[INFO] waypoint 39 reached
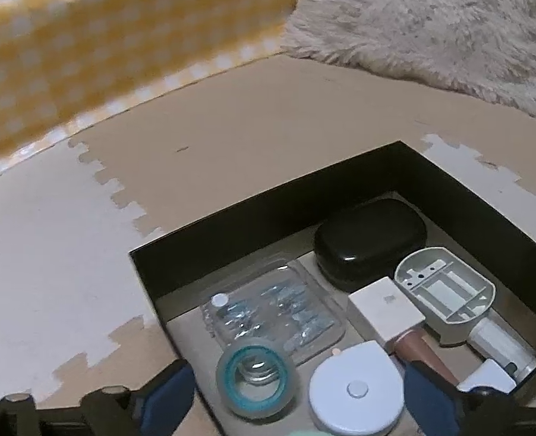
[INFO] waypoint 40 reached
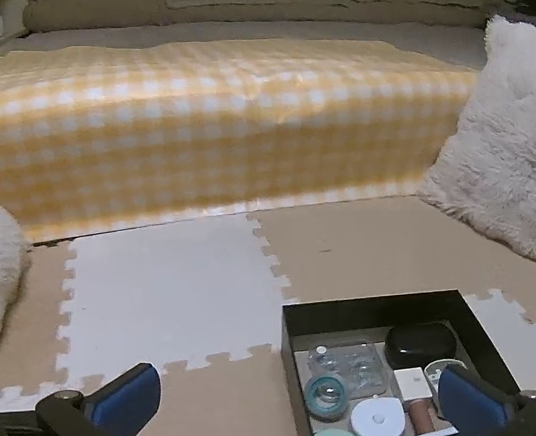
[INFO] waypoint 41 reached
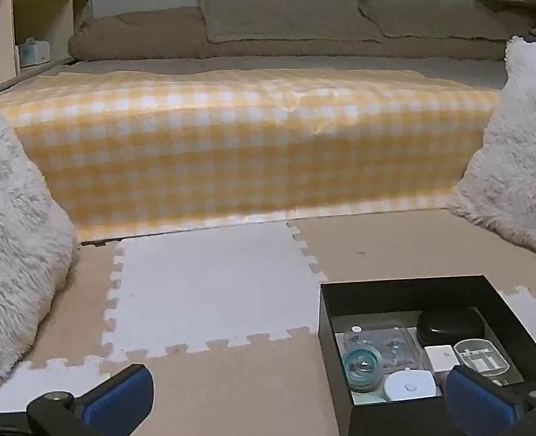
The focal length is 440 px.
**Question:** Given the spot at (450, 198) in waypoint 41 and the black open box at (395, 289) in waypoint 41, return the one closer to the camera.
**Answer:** black open box at (395, 289) in waypoint 41

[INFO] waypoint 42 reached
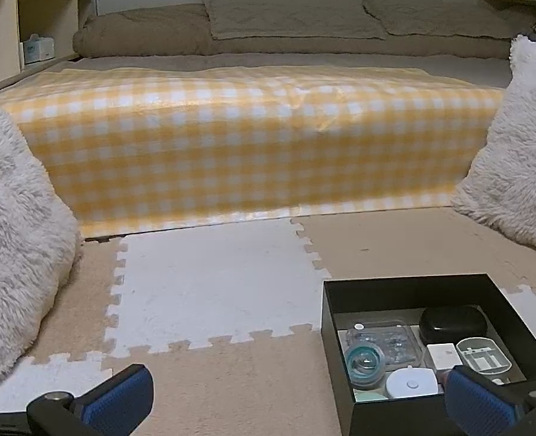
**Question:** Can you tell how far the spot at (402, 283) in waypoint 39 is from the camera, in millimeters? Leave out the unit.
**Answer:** 267

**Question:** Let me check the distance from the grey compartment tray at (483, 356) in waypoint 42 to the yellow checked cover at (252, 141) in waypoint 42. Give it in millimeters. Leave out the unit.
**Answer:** 447

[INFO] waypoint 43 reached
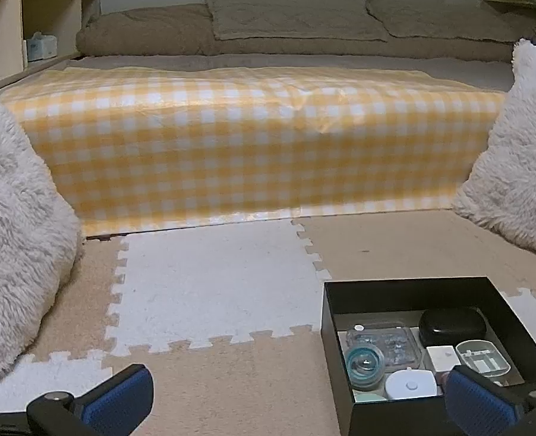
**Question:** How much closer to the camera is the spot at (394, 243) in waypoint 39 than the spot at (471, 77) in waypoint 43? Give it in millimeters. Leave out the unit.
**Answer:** 1368

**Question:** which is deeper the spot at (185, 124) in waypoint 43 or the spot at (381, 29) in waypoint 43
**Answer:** spot at (381, 29) in waypoint 43

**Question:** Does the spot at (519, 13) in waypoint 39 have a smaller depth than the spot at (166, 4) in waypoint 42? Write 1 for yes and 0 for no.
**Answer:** 1

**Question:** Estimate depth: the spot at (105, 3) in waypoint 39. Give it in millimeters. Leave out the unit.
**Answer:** 401

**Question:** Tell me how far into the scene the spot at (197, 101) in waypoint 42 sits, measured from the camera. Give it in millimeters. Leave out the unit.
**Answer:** 641

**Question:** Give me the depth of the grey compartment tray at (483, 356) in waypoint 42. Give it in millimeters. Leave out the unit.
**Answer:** 411

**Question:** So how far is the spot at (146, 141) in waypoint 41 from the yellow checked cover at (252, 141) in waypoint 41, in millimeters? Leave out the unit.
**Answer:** 161

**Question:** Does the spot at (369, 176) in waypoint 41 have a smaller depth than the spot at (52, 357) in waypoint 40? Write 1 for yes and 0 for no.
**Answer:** 0

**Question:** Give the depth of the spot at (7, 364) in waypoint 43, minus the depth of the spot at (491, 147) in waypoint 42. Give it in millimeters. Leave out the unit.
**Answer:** -311

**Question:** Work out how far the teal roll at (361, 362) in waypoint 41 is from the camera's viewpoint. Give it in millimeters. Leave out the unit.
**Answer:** 428

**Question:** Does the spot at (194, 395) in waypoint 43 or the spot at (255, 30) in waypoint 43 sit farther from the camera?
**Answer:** spot at (255, 30) in waypoint 43

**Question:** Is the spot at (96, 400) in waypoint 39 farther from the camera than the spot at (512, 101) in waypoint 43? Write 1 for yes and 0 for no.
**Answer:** 0

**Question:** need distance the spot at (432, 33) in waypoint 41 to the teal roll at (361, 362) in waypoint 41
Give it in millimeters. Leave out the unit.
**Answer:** 1828

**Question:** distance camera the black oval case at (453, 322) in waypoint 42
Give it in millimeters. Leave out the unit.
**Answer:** 449

